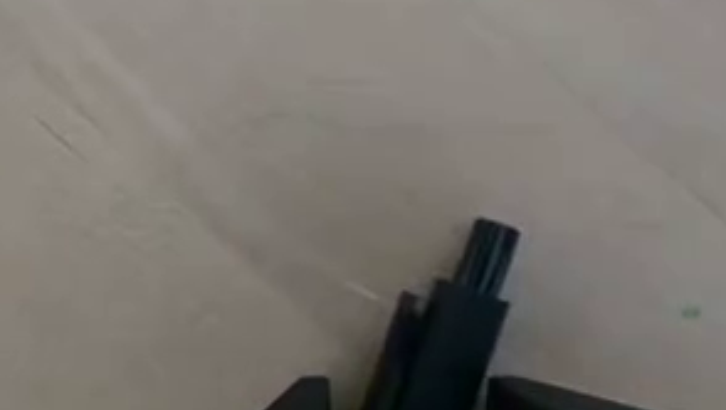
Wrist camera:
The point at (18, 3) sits 111 mm from the camera.
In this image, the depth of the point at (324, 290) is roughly 110 mm.
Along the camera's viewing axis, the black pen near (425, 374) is 106 mm out.
